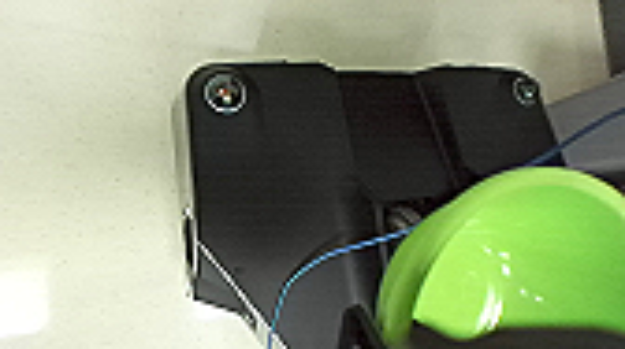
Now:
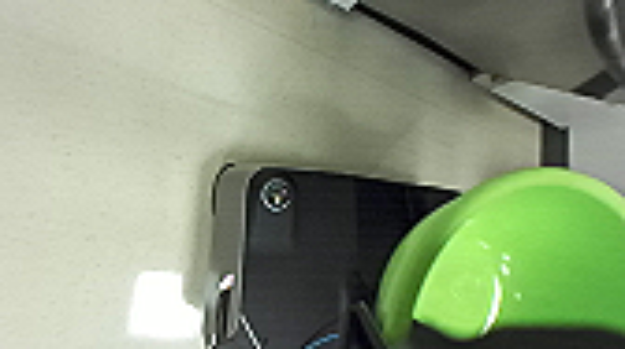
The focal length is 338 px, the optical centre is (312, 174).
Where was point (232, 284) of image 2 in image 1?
[189, 211]
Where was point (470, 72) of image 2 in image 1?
out of view
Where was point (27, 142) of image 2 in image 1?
out of view
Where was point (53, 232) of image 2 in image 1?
[19, 202]
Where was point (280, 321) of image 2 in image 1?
[255, 244]
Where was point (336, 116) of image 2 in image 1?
[322, 25]
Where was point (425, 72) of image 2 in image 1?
out of view
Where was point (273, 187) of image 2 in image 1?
[217, 82]
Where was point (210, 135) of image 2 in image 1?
[172, 70]
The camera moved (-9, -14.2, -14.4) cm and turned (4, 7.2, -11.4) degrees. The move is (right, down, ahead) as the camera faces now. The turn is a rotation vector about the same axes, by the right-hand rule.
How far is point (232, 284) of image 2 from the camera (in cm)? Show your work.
In image 1: (189, 211)
Lens distortion: small
With the camera's turn undone = (189, 211) rotated by (-4, -7.2, 11.4) degrees = (130, 207)
Shift in x = 130 − 232 = -102 px
Pixels from centre = 130 − 312 = -182 px
Depth = (focal length × move right − pixels from centre × move ahead) ÷ shift = (338 × (-9) − (-182) × (-14.4)) ÷ (-102) = (-3042 − 2620.8) ÷ (-102) = -5662.8 ÷ (-102) = 55.5 cm
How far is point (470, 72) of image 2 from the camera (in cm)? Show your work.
In image 1: out of view, so can't triangulate
Estimated depth ≈ 132.6 cm
